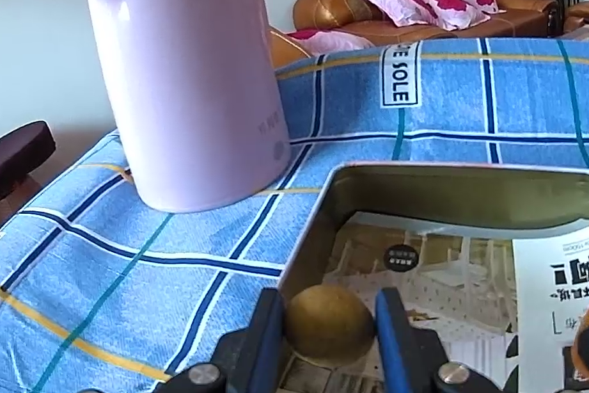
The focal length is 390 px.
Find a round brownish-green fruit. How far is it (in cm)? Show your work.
Location: (332, 325)
Opposite edges: (318, 284), (339, 366)
Apparent span = sqrt((339 - 318)^2 + (366 - 284)^2) = 85 px
True span: about 2.6 cm
Depth = focal length * true span / apparent span = 390 * 2.6 / 85 = 11.9 cm
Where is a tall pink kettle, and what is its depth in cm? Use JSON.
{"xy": [187, 64], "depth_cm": 22.6}
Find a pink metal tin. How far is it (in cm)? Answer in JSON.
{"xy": [468, 183], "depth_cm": 19.3}
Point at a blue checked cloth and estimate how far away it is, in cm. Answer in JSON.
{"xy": [84, 276], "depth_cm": 22.1}
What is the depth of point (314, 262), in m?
0.18
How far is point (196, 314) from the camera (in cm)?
19.5
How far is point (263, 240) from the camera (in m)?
0.24
